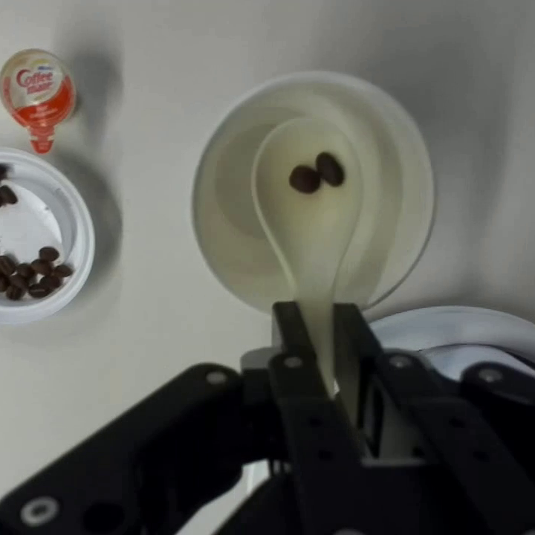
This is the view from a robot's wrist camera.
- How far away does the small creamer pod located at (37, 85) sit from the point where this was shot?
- around 0.256 metres
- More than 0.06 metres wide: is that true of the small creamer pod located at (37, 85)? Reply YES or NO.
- NO
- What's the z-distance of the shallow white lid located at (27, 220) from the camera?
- around 0.298 metres
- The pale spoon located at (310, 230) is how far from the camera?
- around 0.183 metres
